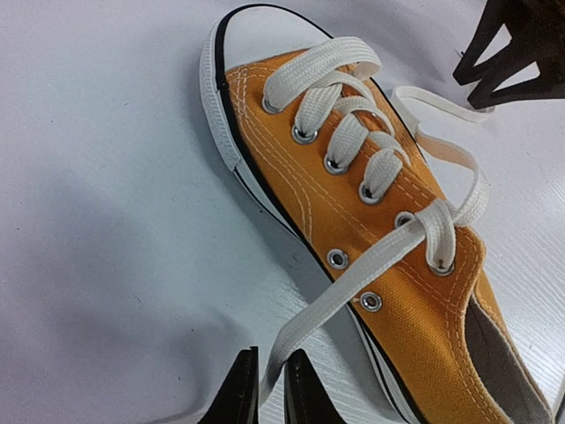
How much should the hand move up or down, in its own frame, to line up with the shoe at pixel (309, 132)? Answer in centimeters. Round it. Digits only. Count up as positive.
7
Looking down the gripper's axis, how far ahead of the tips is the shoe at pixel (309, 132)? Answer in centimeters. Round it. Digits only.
4
